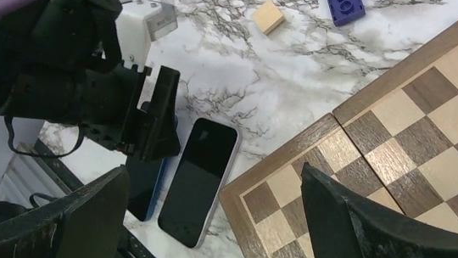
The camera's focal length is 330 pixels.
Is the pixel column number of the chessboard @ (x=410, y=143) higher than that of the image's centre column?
yes

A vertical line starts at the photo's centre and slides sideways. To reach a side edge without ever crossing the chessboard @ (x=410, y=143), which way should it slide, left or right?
left

